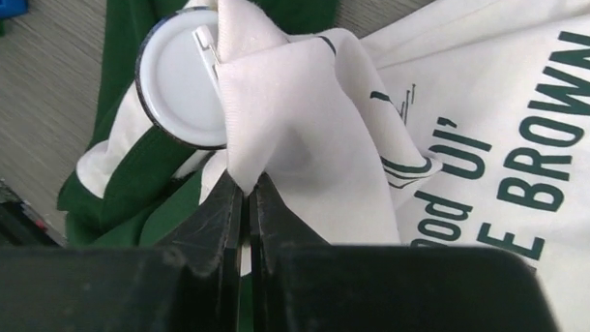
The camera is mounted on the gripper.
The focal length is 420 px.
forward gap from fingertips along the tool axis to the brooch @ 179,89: 0.013 meters
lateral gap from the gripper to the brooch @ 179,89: left by 0.021 meters
